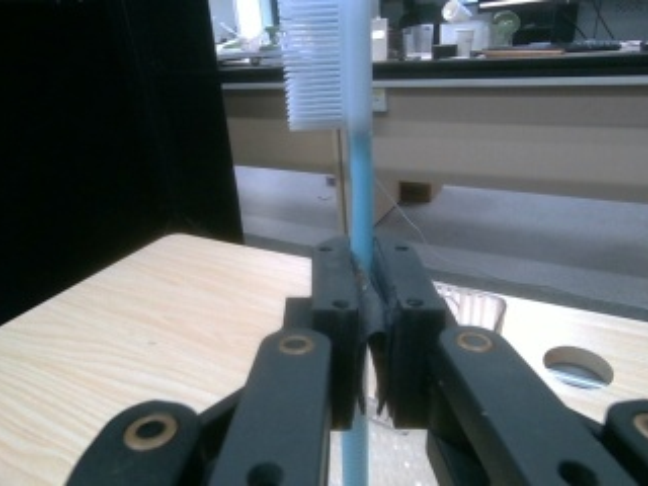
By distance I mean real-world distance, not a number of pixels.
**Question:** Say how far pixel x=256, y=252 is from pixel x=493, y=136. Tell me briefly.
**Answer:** Straight-line distance, pixel x=256, y=252 to pixel x=493, y=136: 117 centimeters.

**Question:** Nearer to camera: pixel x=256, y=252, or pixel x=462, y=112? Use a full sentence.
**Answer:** Measured from the camera, the closer of pixel x=256, y=252 and pixel x=462, y=112 is pixel x=256, y=252.

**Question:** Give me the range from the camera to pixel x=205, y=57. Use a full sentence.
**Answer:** The estimated depth of pixel x=205, y=57 from the camera is 131 centimeters.

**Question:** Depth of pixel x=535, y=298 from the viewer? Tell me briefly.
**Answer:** Measured from the camera, pixel x=535, y=298 is 155 centimeters away.

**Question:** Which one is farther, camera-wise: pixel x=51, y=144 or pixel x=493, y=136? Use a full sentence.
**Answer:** Checking pixel x=51, y=144 against pixel x=493, y=136, the farther from the camera turns out to be pixel x=493, y=136.

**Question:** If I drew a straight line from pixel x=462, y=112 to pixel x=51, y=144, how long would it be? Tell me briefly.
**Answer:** The distance of pixel x=462, y=112 from pixel x=51, y=144 is about 127 centimeters.

